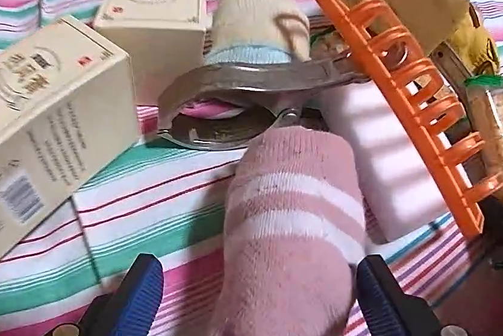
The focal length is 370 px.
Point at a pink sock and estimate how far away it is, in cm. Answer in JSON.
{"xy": [295, 208], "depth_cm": 11.3}
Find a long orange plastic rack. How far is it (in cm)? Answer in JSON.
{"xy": [425, 121], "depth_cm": 13.4}
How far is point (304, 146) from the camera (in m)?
0.131
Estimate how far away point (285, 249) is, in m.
0.105
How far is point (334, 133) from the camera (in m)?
0.178
